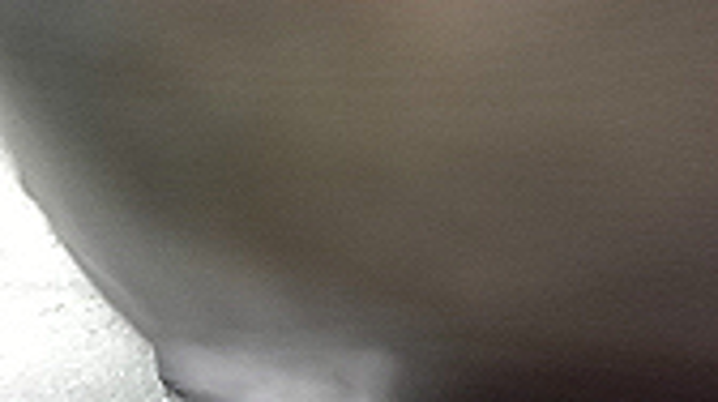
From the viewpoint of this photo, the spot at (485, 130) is 74 mm away.
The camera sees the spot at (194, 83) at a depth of 79 mm.
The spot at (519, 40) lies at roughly 67 mm from the camera.
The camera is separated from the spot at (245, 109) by 81 mm.
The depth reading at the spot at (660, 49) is 65 mm.
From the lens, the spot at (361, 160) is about 83 mm away.
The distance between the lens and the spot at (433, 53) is 71 mm.
